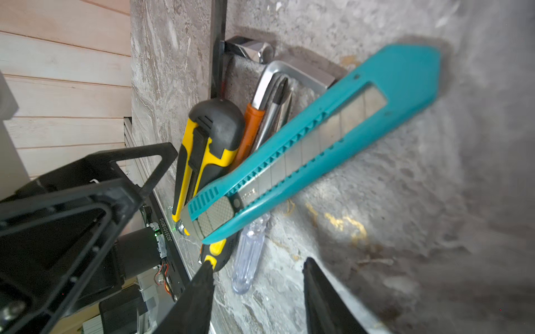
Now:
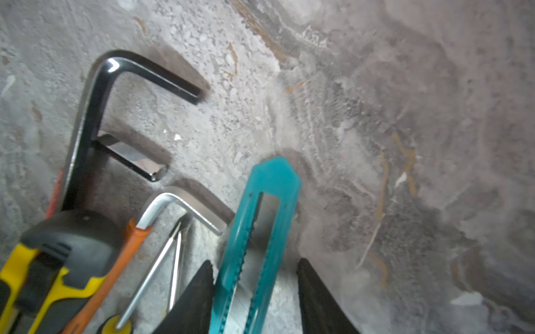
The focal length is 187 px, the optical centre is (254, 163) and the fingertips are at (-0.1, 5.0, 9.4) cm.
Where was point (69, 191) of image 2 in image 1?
[213, 91]
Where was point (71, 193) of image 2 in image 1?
[214, 93]
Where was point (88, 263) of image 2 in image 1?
[221, 136]
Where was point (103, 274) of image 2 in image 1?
[233, 148]
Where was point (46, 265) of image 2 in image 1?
[201, 134]
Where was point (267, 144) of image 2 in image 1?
out of view
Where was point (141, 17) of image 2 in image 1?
out of view
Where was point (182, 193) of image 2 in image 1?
[289, 58]
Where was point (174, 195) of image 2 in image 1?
[282, 62]
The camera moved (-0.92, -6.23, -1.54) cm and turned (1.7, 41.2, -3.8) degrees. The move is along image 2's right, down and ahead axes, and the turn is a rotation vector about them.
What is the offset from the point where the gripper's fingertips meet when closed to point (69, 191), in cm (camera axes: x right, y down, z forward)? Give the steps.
Same point in image 1: (213, 91)
Lens distortion: small
Without the rotation = (213, 91) rotated by (-1.7, -41.2, 3.8) degrees = (14, 45)
Shift in y = 45 - 191 = -146 px
Pixels from centre = 45 - 163 = -118 px
Depth = (focal length · move down - pixels from centre · move ahead) / shift = (187 · (-6.23) - (-118) · (-1.54)) / (-146) = (-1165.01 - 181.72) / (-146) = -1346.73 / (-146) = 9.2 cm
Right of the camera = (x - centre x) · depth / focal length = (69 - 254) · 9.2 / 187 = -9.1 cm
Down from the camera = (y - centre y) · depth / focal length = (191 - 163) · 9.2 / 187 = 1.4 cm
Offset = (right, down, depth) - fingertips = (-9.1, 1.4, 9.2) - (-0.1, 5.0, 9.4) = (-9.0, -3.6, -0.2) cm
Would the fingertips close on that exact spot? no
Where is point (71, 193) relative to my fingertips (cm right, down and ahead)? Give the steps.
Same point in image 1: (214, 93)
Lens distortion: small
Without the rotation = (214, 93) rotated by (-1.7, -41.2, 3.8) degrees = (16, 49)
Shift in y = 49 - 193 = -144 px
Pixels from centre = 49 - 163 = -114 px
Depth = (focal length · move down - pixels from centre · move ahead) / shift = (187 · (-6.23) - (-114) · (-1.54)) / (-144) = (-1165.01 - 175.56) / (-144) = -1340.57 / (-144) = 9.3 cm
Right of the camera = (x - centre x) · depth / focal length = (71 - 254) · 9.3 / 187 = -9.1 cm
Down from the camera = (y - centre y) · depth / focal length = (193 - 163) · 9.3 / 187 = 1.5 cm
Offset = (right, down, depth) - fingertips = (-9.1, 1.5, 9.3) - (-0.1, 5.0, 9.4) = (-9.0, -3.5, -0.1) cm
Would the fingertips close on that exact spot? no
